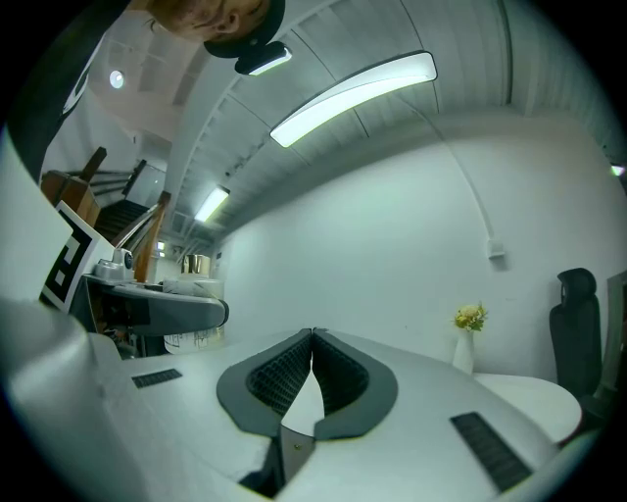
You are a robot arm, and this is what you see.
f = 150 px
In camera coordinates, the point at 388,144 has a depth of 105.8 cm.
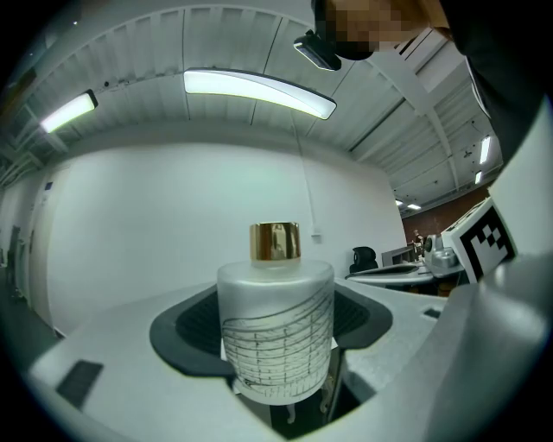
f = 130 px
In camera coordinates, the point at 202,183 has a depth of 96.3 cm.
